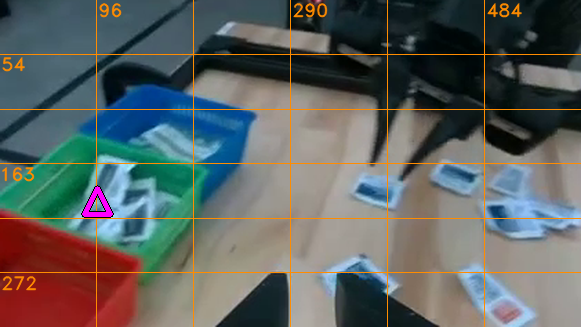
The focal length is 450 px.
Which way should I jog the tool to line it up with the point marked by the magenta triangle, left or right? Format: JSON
{"answer": "left"}
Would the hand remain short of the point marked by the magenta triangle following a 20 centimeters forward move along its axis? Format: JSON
{"answer": true}
